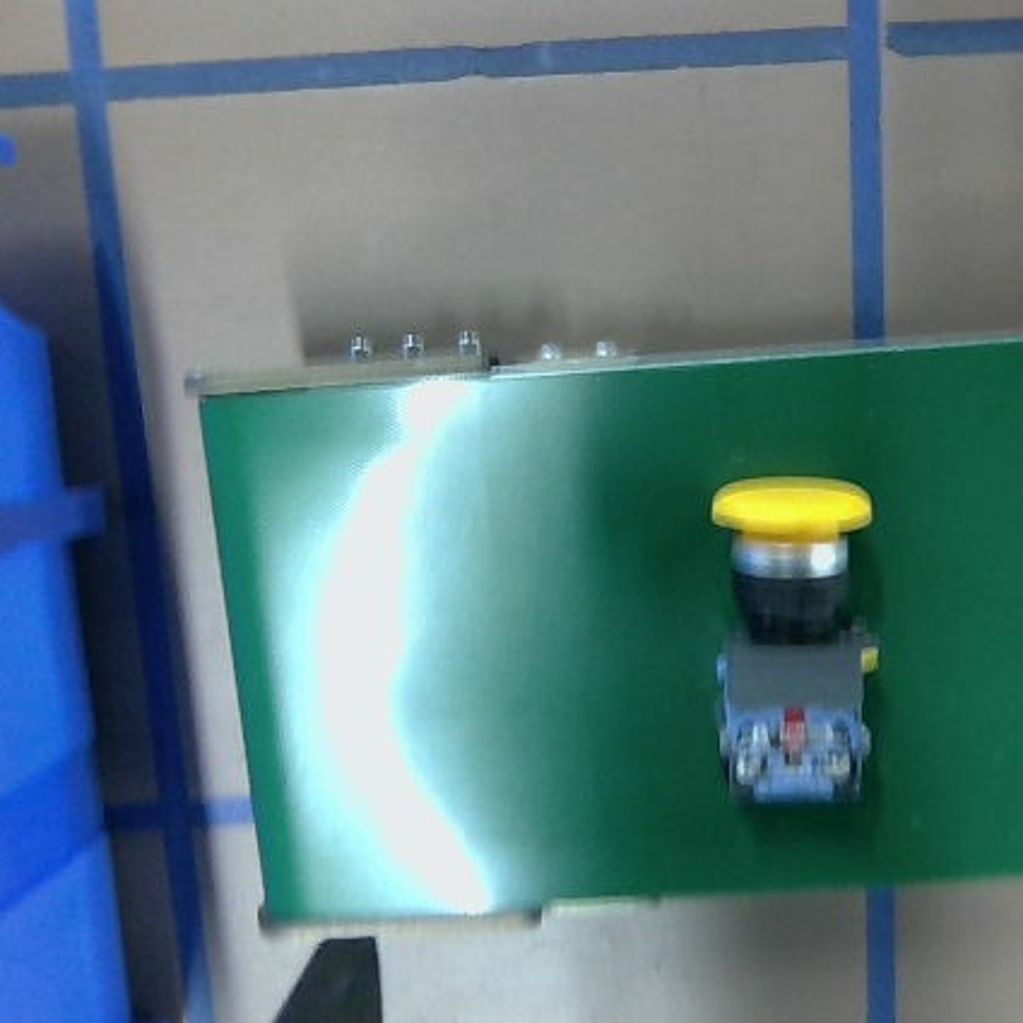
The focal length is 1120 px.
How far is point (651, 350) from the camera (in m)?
0.358
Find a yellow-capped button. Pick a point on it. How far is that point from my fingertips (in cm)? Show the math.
Where the fingertips would meet: pixel (730, 958), depth ≈ 16.0 cm
Yellow-capped button: pixel (764, 506), depth ≈ 29.0 cm
Ahead = object depth - fingertip depth = 29.0 - 16.0 = 13.0 cm
Right of the fingertips ≈ 1.9 cm
Down from the fingertips ≈ -7.1 cm
Distance = √(ahead² + right² + down²) = √(13.0² + 1.9² + (-7.1)²) = 14.9 cm
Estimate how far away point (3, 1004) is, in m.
0.311
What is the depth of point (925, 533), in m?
0.298
